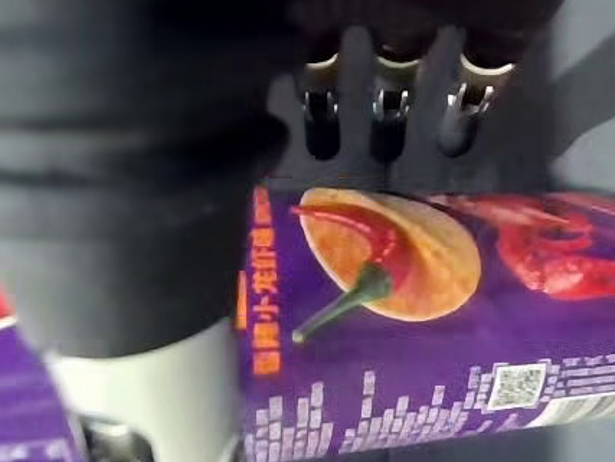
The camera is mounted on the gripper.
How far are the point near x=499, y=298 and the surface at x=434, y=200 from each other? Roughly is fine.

3 cm

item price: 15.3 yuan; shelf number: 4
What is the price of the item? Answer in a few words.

15.3 yuan

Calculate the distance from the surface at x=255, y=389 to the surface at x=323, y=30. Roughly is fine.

6 cm

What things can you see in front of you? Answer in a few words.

Purple snack package, dark gripper parts, grey surface

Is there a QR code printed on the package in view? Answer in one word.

Yes

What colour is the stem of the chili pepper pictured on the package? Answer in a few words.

Green

